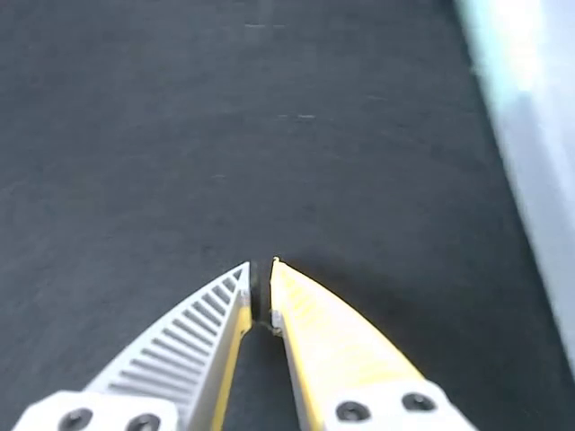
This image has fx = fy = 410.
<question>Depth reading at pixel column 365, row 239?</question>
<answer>About 139 mm</answer>
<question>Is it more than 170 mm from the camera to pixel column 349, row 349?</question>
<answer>No</answer>
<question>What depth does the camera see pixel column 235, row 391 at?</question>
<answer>About 134 mm</answer>
